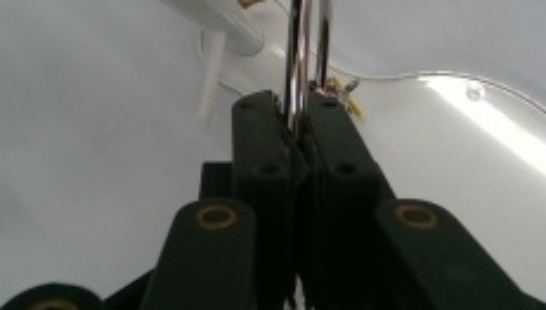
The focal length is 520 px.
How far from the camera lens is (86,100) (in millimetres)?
318

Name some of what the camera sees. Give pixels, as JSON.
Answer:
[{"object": "metal ring", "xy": [301, 34]}]

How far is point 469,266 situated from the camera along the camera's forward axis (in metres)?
0.064

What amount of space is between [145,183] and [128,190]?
0.012 meters

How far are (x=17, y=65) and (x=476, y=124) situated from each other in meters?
0.282

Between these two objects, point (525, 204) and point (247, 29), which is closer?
point (247, 29)

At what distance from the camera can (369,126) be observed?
0.933 feet

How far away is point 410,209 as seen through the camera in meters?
0.077

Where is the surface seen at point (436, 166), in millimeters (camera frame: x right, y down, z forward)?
(86, 6, 279)

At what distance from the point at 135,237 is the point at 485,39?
0.232 m

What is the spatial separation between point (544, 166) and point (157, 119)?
21.5 centimetres

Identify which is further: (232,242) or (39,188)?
(39,188)

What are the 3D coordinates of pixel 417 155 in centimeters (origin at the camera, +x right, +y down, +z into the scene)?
(7.6, -0.1, 28.0)

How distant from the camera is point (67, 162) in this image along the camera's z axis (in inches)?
12.70

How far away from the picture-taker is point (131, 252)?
12.55 inches

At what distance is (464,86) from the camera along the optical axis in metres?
0.278

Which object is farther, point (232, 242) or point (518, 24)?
point (518, 24)

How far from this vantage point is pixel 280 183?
0.080 metres
